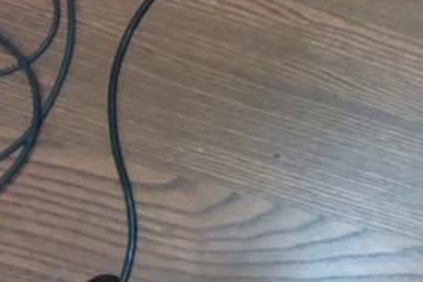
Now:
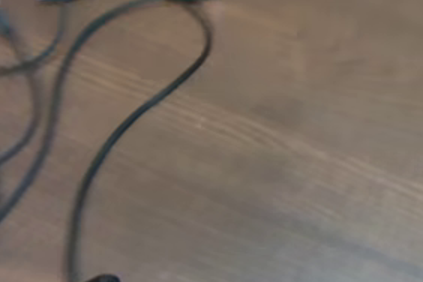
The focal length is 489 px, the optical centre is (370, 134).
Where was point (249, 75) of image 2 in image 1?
out of view
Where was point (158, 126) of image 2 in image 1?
[174, 6]
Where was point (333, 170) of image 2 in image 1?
[350, 36]
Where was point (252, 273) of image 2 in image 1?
[279, 141]
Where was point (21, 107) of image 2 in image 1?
out of view
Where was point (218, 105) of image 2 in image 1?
out of view
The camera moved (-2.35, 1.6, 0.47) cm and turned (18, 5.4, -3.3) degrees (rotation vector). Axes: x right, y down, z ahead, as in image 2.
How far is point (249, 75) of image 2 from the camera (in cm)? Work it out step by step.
Match in image 1: out of view, so can't triangulate
Depth by eye ~ 42.1 cm
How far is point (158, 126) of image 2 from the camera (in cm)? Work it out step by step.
Match in image 1: (174, 6)
Lens distortion: small
With the camera's turn undone = (174, 6) rotated by (-18, -5.4, 3.3) degrees = (130, 148)
Parallax in x = 130 - 158 = -28 px
Pixels from centre = 130 - 370 = -240 px
Depth = (focal length * move right - pixels from centre * move ahead) / parallax = (489 * (-2.35) - (-240) * 0.47) / (-28) = (-1149.15 - (-112.8)) / (-28) = -1036.35 / (-28) = 37.0 cm
